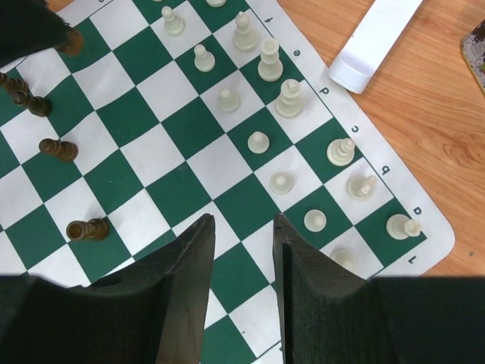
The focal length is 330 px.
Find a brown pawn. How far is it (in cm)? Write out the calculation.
Pixel: (81, 230)
Opposite edges: (66, 230), (109, 228)
Size in pixels = √((109 - 66)² + (230 - 228)²) = 43 px
True size ≈ 3.1 cm
Depth = focal length · true size / size in pixels = 330 · 3.1 / 43 = 23.8 cm
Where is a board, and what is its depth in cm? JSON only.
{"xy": [164, 167], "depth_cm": 25.0}
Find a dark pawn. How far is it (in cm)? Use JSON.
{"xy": [37, 104], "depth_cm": 24.9}
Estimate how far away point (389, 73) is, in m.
0.25
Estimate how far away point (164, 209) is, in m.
0.25
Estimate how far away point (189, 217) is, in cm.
24.4
